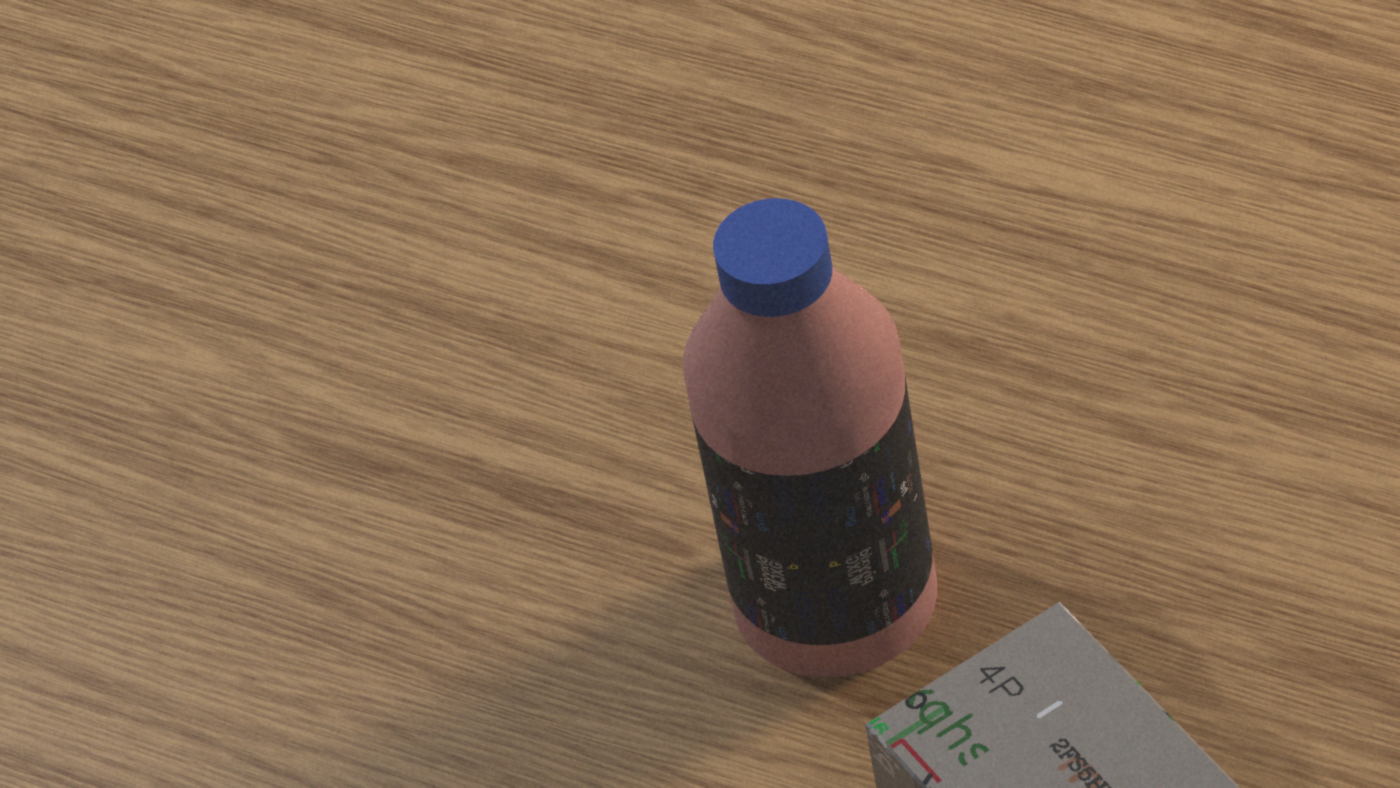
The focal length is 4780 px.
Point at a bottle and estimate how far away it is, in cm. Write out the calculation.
Location: (808, 450)
Endpoints: (701, 458), (911, 416)
Size in the image = √((911 - 701)² + (458 - 416)²) = 214 px
Actual size ≈ 5.8 cm
Depth = focal length · actual size / size in the image = 4780 · 5.8 / 214 = 129.6 cm
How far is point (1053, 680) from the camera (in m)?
1.230
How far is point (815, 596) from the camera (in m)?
1.313
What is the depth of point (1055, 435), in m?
1.387
